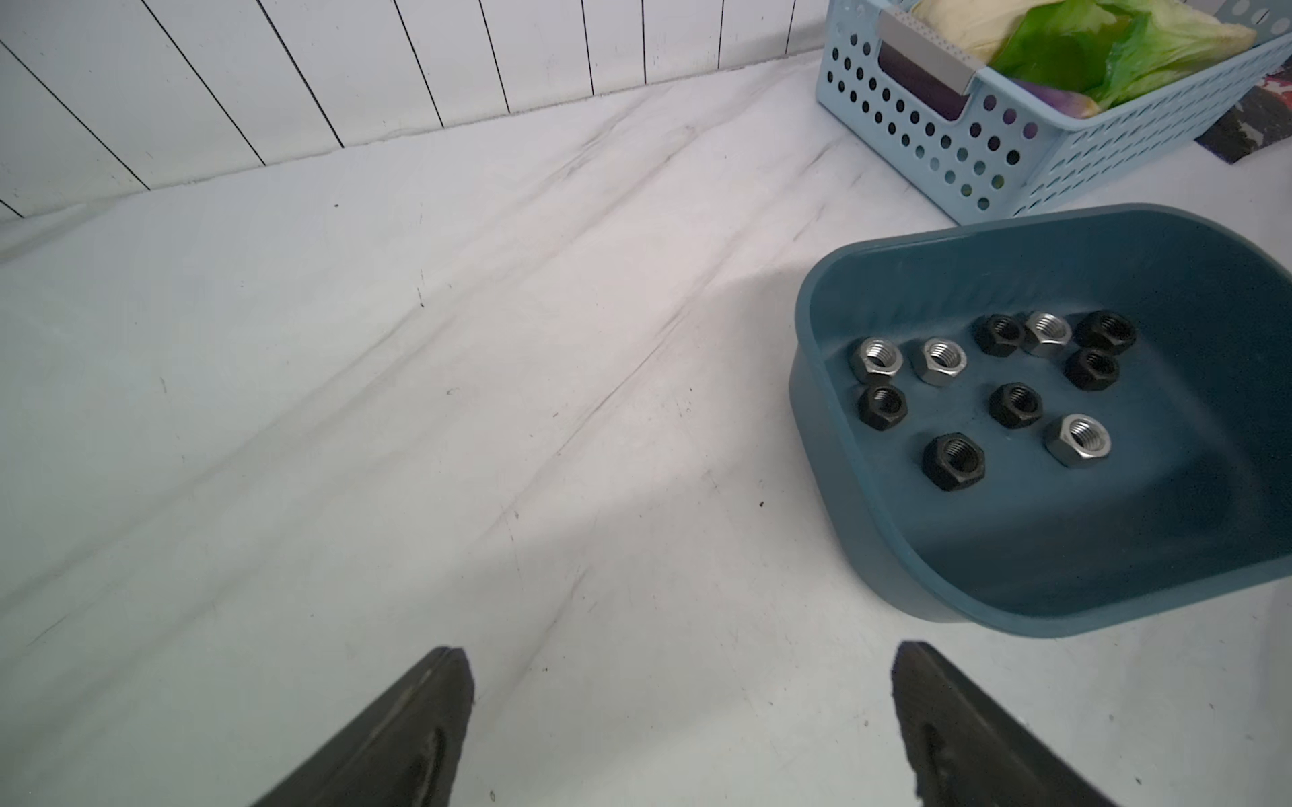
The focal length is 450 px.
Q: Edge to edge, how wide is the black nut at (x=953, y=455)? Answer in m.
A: Close to 0.028 meters.
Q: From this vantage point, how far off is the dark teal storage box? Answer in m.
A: Looks like 0.210 meters.
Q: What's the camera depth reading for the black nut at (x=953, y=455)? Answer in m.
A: Depth: 0.224 meters.
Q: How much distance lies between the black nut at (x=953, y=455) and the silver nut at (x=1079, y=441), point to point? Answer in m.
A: Estimated: 0.072 meters.
